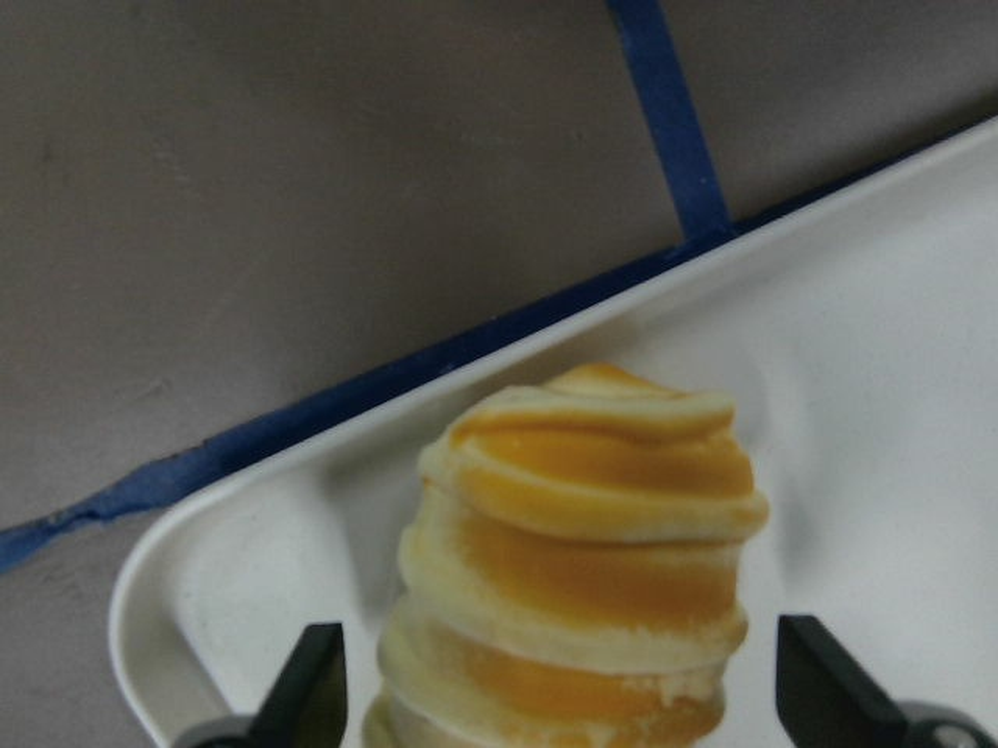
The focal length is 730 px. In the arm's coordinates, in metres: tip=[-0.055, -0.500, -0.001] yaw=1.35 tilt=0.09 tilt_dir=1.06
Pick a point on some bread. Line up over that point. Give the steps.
Bread: pixel (577, 529)
Spot straight below the gripper: (553, 627)
Gap right in the image ~ -0.003 m
Gap up in the image ~ 0.039 m
Image right, in the arm's axes = (cos(yaw), sin(yaw)) = (cos(1.35), sin(1.35)) = (0.219, 0.976)
Image up, in the arm's axes = (-sin(yaw), cos(yaw)) = (-0.976, 0.219)
Move = gap right * image right + gap up * image up = -0.003 * (0.219, 0.976) + 0.039 * (-0.976, 0.219) = (-0.039, 0.006) m
New position = tip + move = (-0.055, -0.500) + (-0.039, 0.006) = (-0.094, -0.494) m
Length of the move = sqrt((-0.039)**2 + 0.006**2) = 0.039 m
Lined up before moving (within 0.02 m)? 0.039 >= 0.02, so no
